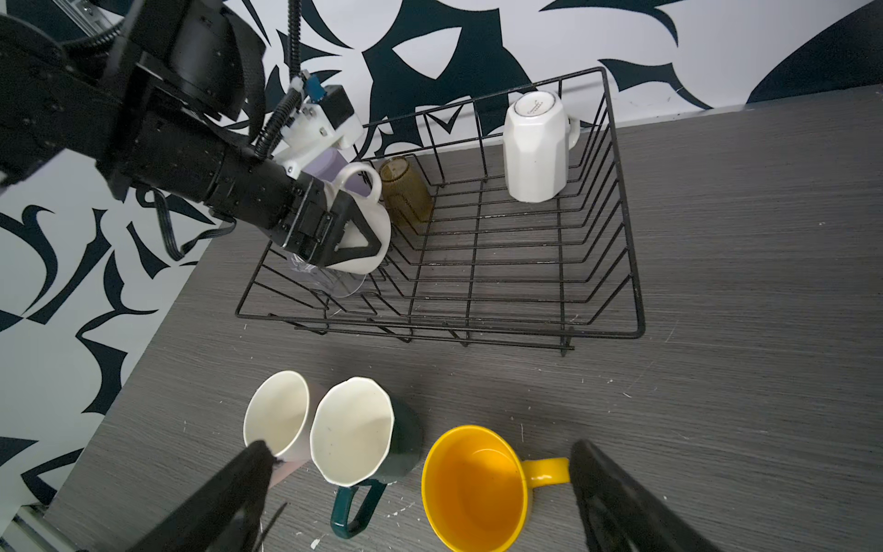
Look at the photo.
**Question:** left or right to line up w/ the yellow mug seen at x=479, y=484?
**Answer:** right

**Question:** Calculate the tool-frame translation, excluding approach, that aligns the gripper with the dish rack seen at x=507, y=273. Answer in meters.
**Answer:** right: 0.122 meters, down: 0.096 meters

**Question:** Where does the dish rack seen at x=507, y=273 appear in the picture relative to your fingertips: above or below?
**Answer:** above

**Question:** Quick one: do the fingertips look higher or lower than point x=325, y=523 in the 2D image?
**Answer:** higher

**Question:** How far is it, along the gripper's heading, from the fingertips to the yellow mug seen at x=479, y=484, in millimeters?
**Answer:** 129 millimeters

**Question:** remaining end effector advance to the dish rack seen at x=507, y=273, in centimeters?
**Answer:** 31.8 centimeters

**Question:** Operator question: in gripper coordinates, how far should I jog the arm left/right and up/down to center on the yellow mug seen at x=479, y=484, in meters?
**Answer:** right: 0.062 meters, down: 0.227 meters

